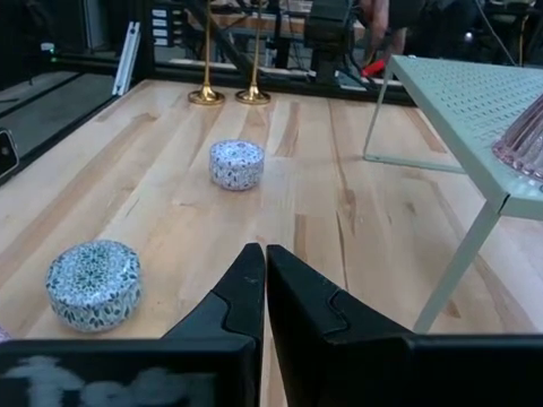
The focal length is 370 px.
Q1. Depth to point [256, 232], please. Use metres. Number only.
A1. 0.352

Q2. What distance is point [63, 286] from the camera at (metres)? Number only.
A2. 0.221

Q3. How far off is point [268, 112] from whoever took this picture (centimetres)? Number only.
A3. 61.6

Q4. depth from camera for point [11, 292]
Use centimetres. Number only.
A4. 25.8

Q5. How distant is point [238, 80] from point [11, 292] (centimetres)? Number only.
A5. 56.5

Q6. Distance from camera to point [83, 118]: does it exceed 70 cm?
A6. No.

